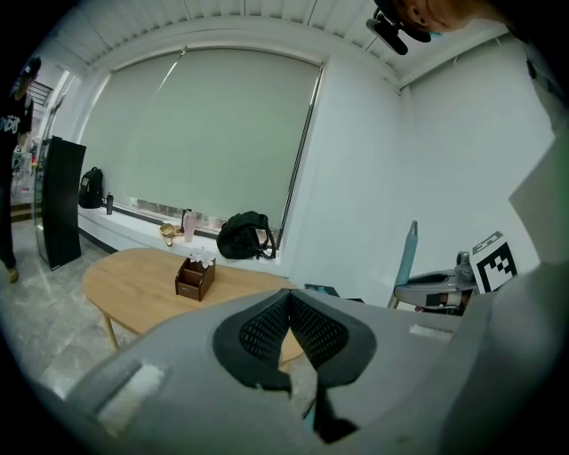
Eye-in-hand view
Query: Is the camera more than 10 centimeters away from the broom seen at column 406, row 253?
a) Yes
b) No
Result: a
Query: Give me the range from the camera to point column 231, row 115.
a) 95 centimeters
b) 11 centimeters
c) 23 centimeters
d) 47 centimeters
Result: a
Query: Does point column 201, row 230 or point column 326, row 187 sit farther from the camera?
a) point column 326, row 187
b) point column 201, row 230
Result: b
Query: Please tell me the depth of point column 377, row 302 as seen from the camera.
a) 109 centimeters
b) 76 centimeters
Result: a
